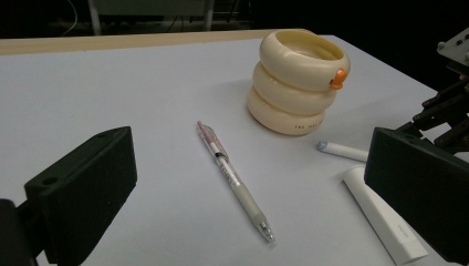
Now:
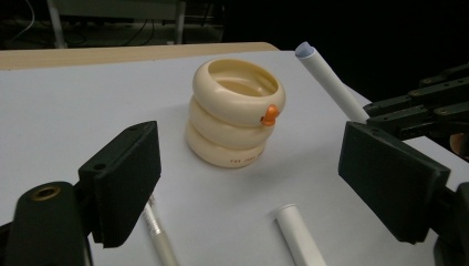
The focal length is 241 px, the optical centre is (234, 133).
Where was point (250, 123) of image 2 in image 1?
[317, 87]
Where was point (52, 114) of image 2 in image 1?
[126, 87]
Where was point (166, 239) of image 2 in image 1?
[247, 191]
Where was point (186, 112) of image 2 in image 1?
[241, 87]
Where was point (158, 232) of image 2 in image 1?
[238, 184]
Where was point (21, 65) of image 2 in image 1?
[91, 49]
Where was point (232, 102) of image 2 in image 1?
[303, 65]
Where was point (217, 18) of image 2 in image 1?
[243, 13]
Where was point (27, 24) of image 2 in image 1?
[70, 25]
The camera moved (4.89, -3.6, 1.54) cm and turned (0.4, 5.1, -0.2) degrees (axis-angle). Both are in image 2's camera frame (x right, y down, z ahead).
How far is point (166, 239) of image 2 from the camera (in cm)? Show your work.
Match in image 1: (247, 191)
Lens distortion: small
With the camera's turn undone = (247, 191) rotated by (-0.4, -5.1, 0.2) degrees = (225, 193)
Parallax in x = 225 − 166 = 59 px
Pixels from centre = 225 − 234 = -9 px
Depth = (focal length × move right − pixels from centre × move ahead) / parallax = (241 × 4.89 − (-9) × 1.54) / 59 = (1178.49 − (-13.86)) / 59 = 1192.35 / 59 = 20.2 cm
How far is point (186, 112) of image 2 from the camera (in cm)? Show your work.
Match in image 1: (241, 87)
Lens distortion: small
With the camera's turn undone = (241, 87) rotated by (-0.4, -5.1, 0.2) degrees = (220, 89)
Parallax in x = 220 − 186 = 34 px
Pixels from centre = 220 − 234 = -14 px
Depth = (focal length × move right − pixels from centre × move ahead) / parallax = (241 × 4.89 − (-14) × 1.54) / 34 = (1178.49 − (-21.56)) / 34 = 1200.05 / 34 = 35.3 cm
